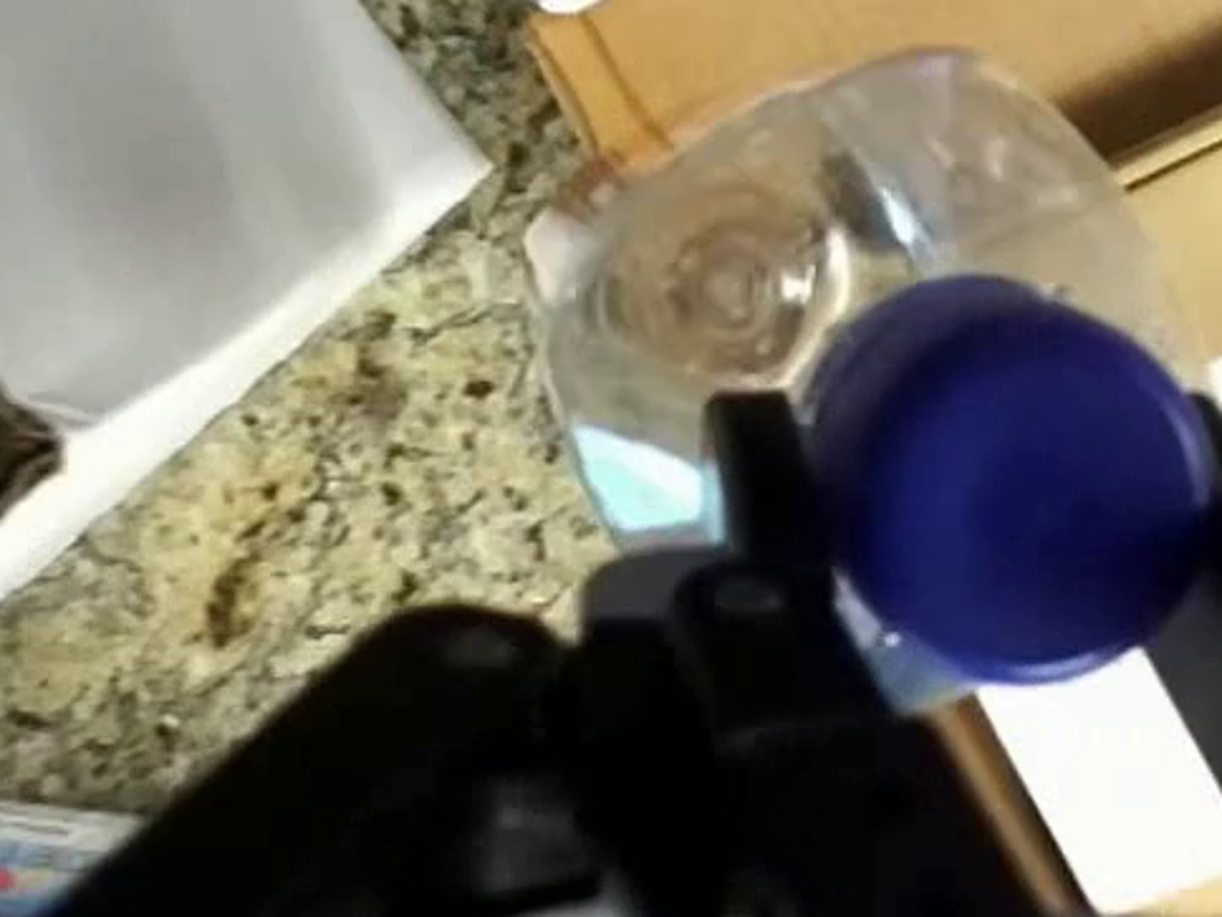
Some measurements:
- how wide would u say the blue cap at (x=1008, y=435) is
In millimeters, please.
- roughly 34 millimeters
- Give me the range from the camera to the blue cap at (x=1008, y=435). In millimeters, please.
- About 144 millimeters from the camera.
